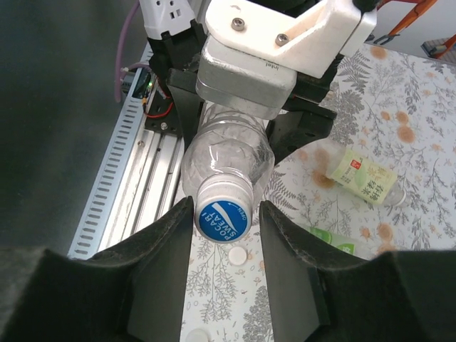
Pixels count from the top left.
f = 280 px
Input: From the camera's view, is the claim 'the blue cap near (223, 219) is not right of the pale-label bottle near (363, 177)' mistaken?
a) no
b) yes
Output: a) no
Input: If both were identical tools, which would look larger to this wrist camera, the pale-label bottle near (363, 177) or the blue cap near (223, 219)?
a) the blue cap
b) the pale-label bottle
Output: a) the blue cap
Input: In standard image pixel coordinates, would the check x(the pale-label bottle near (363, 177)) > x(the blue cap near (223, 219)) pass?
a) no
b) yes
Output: b) yes
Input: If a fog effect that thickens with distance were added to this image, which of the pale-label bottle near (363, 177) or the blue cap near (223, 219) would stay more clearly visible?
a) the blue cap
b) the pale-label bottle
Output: a) the blue cap
